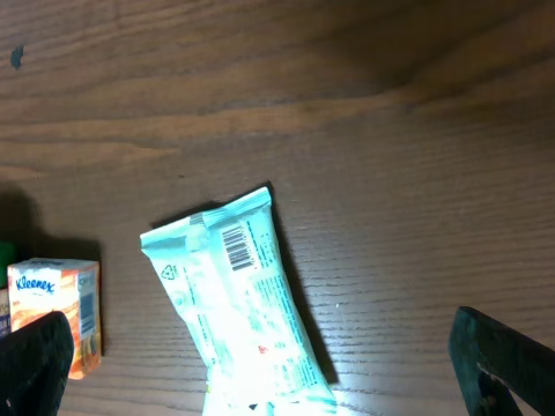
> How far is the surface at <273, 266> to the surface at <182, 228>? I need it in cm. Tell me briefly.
About 5.9 cm.
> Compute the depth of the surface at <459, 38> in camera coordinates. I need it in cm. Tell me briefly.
Looks like 19.7 cm.
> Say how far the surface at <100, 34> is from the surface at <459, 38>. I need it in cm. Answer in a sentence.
My estimate is 21.1 cm.
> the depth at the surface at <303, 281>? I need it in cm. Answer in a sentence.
I'd say 22.5 cm.
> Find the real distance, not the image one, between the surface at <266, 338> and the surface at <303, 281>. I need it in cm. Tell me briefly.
About 3.9 cm.
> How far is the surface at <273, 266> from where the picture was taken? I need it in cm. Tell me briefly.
Maybe 21.0 cm.
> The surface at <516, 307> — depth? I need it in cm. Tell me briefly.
Close to 20.6 cm.
